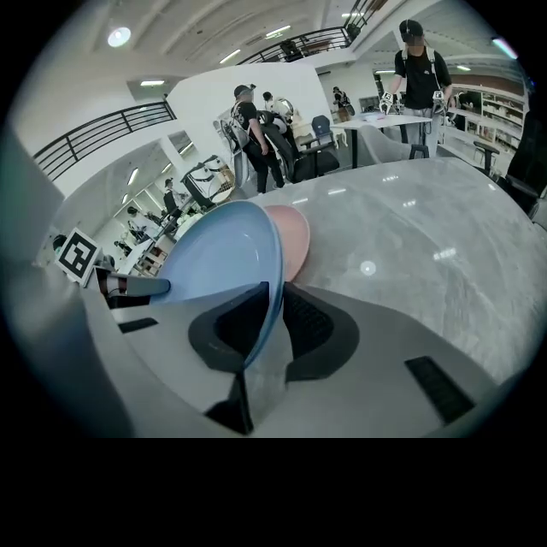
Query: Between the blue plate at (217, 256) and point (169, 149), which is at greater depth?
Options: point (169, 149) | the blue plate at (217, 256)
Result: point (169, 149)
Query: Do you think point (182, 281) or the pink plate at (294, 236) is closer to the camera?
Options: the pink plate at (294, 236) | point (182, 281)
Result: point (182, 281)
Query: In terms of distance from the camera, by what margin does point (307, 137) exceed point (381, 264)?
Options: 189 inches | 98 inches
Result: 98 inches
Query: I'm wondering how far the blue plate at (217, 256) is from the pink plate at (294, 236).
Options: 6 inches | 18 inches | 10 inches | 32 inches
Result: 6 inches
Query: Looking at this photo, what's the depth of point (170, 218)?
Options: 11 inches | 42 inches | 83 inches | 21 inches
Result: 83 inches
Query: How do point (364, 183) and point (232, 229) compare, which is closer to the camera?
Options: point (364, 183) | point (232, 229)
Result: point (232, 229)
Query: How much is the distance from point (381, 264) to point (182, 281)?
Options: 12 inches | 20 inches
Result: 12 inches
